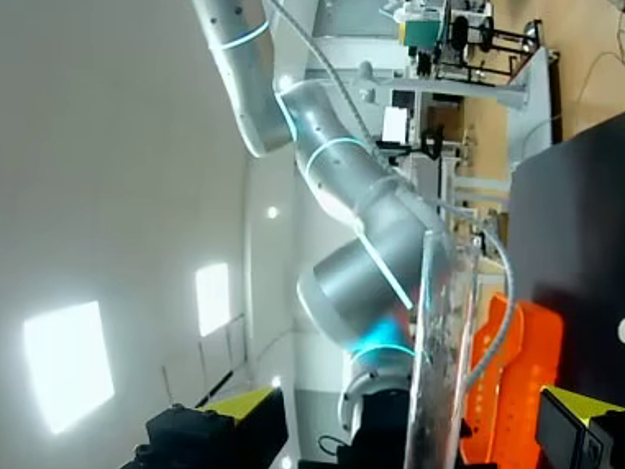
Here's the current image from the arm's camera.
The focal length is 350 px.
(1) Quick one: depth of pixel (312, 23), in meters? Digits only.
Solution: 5.36
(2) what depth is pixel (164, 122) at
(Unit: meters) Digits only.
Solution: 2.37
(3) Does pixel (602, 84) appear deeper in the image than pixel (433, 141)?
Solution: no
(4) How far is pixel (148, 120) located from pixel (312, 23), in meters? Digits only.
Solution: 4.41
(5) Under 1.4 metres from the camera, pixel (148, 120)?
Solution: no
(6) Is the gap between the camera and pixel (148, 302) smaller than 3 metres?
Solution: yes
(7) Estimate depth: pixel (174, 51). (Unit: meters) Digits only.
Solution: 2.28
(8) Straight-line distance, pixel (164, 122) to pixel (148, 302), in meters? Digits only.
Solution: 1.28
